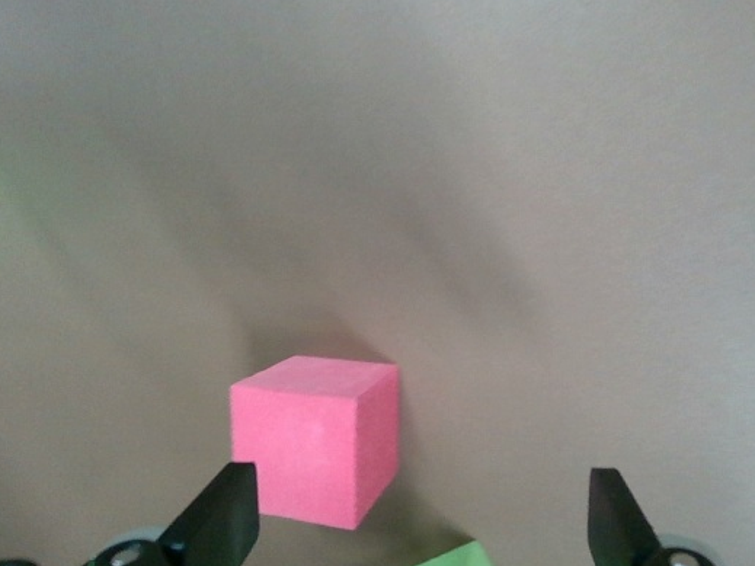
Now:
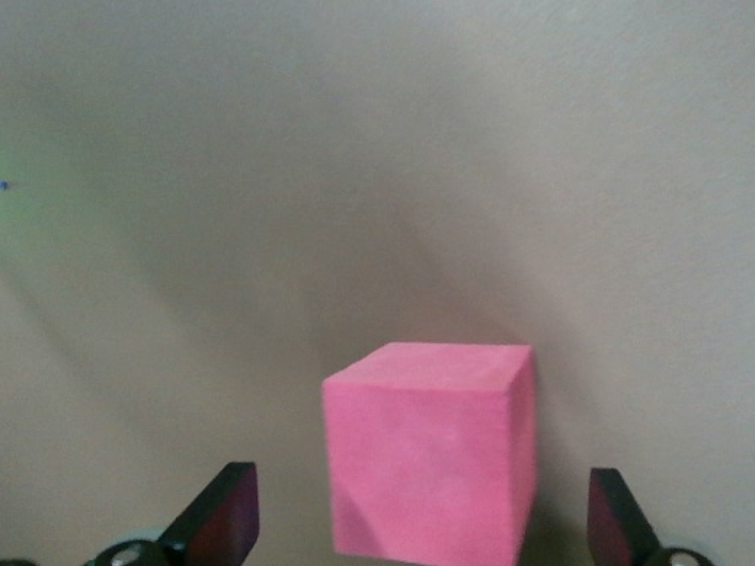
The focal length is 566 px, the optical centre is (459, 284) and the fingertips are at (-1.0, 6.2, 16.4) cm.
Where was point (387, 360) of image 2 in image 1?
[286, 370]
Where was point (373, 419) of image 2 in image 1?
[265, 415]
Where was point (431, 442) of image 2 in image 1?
[304, 432]
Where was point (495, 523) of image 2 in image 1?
[344, 492]
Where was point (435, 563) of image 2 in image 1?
[303, 519]
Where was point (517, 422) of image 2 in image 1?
[368, 422]
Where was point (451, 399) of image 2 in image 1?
[320, 402]
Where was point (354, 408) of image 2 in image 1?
[252, 406]
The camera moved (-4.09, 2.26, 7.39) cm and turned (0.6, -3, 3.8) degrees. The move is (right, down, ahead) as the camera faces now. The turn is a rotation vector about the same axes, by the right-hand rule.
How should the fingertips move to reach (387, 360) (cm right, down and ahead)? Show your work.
In image 1: (286, 370)
Lens distortion: small
Without the rotation = (286, 370) rotated by (-0.6, 3, -3.8) degrees = (324, 385)
Disparity in x = 324 - 387 = -63 px
Pixels from centre = 324 - 459 = -135 px
Depth = (focal length * move right - pixels from centre * move ahead) / disparity = (566 * (-4.09) - (-135) * 7.39) / (-63) = (-2314.94 - (-997.65)) / (-63) = -1317.29 / (-63) = 20.9 cm
Right of the camera = (x - centre x) * depth / focal length = (387 - 459) * 20.9 / 566 = -2.7 cm
Down from the camera = (y - centre y) * depth / focal length = (360 - 284) * 20.9 / 566 = 2.8 cm
From the fingertips = (right, down, depth) - fingertips = (-2.7, 2.8, 20.9) - (-1.0, 6.2, 16.4) = (-1.7, -3.4, 4.5) cm
Would closing now pinch that exact spot? no
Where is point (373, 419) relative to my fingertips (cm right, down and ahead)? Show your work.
In image 1: (265, 415)
Lens distortion: small
Without the rotation = (265, 415) rotated by (-0.6, 3, -3.8) degrees = (306, 431)
Disparity in x = 306 - 373 = -67 px
Pixels from centre = 306 - 459 = -153 px
Depth = (focal length * move right - pixels from centre * move ahead) / disparity = (566 * (-4.09) - (-153) * 7.39) / (-67) = (-2314.94 - (-1130.67)) / (-67) = -1184.27 / (-67) = 17.7 cm
Right of the camera = (x - centre x) * depth / focal length = (373 - 459) * 17.7 / 566 = -2.7 cm
Down from the camera = (y - centre y) * depth / focal length = (419 - 284) * 17.7 / 566 = 4.2 cm
From the fingertips = (right, down, depth) - fingertips = (-2.7, 4.2, 17.7) - (-1.0, 6.2, 16.4) = (-1.7, -2.0, 1.3) cm
Would closing now pinch that exact spot? no
